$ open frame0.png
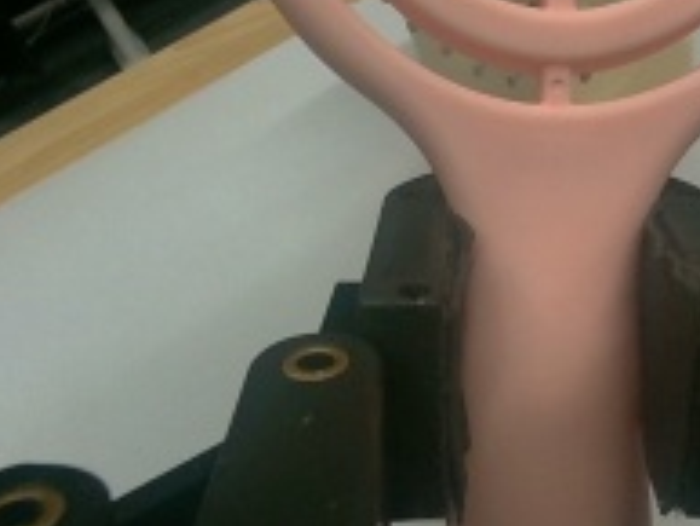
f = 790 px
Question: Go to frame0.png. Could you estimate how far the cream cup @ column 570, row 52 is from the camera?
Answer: 0.071 m

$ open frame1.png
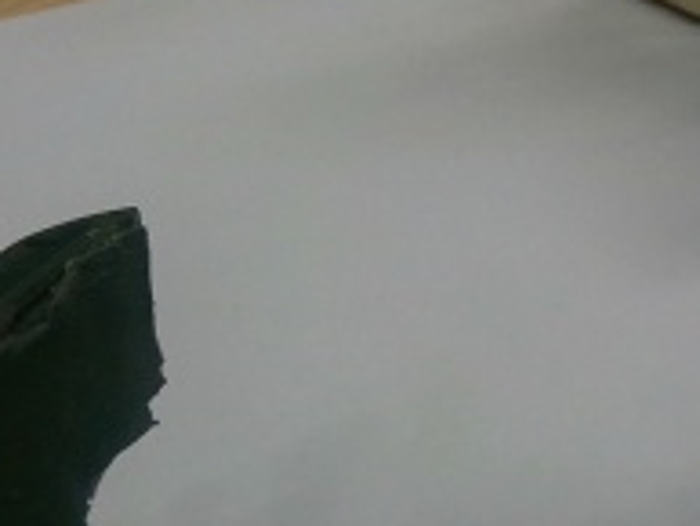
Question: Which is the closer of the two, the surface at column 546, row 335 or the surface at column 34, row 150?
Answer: the surface at column 546, row 335

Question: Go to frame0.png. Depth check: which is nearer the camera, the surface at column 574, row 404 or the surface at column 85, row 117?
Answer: the surface at column 574, row 404

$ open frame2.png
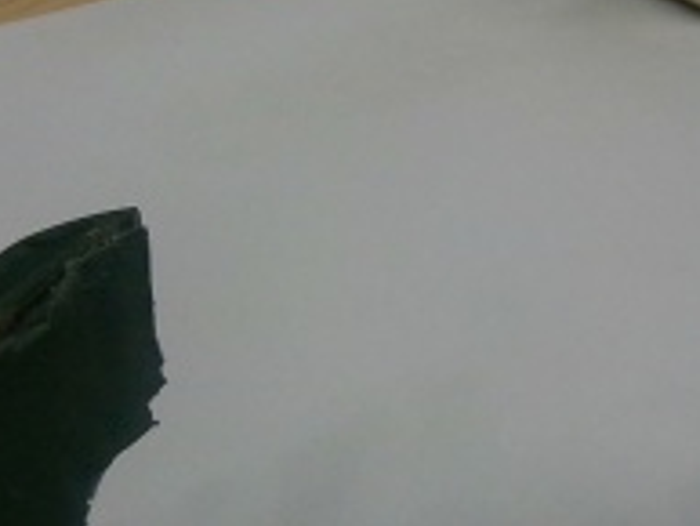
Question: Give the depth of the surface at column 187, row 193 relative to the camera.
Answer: 0.264 m

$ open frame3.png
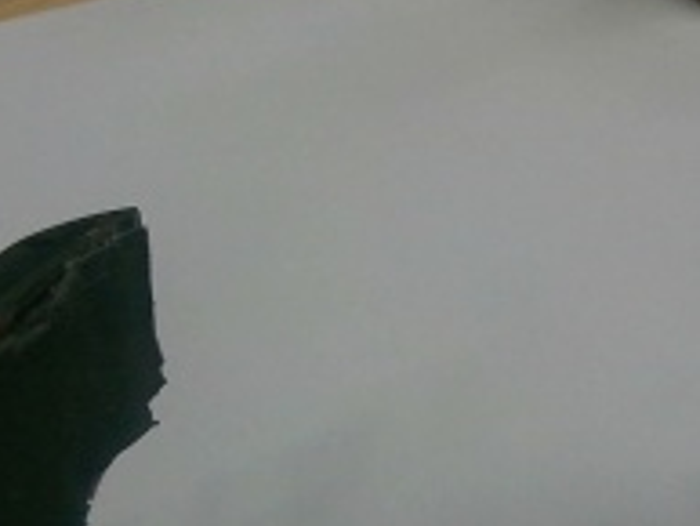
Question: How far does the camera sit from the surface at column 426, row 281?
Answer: 0.215 m

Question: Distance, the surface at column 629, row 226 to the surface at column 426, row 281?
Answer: 0.060 m

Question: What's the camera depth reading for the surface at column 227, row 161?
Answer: 0.272 m

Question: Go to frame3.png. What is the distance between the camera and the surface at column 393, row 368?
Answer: 0.195 m

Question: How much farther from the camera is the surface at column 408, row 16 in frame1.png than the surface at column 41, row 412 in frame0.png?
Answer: 0.052 m

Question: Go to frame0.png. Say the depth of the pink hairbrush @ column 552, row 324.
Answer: 0.077 m

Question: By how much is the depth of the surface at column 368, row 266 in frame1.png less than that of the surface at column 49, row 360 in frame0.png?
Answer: 0.075 m

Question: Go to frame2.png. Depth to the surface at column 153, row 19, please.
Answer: 0.367 m

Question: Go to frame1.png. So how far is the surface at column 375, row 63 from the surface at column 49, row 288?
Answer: 0.252 m

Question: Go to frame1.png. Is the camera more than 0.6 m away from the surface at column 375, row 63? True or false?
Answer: false

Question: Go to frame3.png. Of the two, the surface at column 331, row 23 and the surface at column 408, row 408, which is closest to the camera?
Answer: the surface at column 408, row 408

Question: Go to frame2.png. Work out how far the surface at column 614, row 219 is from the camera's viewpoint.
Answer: 0.222 m

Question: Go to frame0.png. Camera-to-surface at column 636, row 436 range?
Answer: 0.080 m

